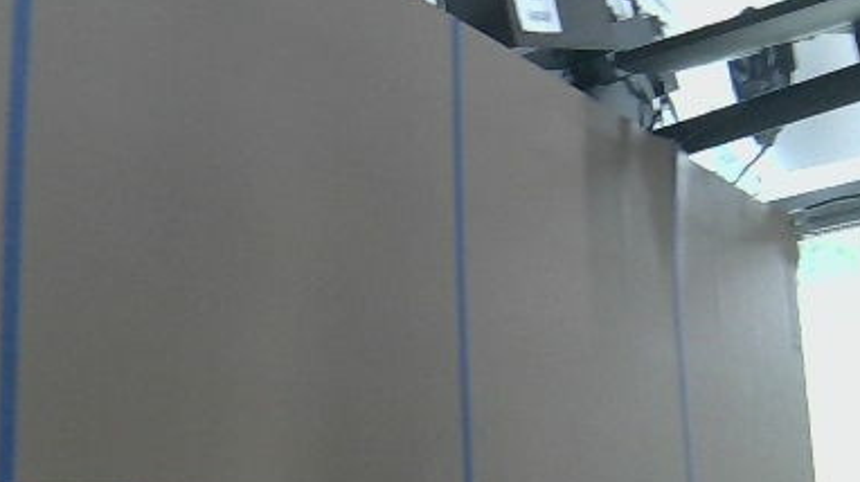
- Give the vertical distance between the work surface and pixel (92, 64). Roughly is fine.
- 0 centimetres.
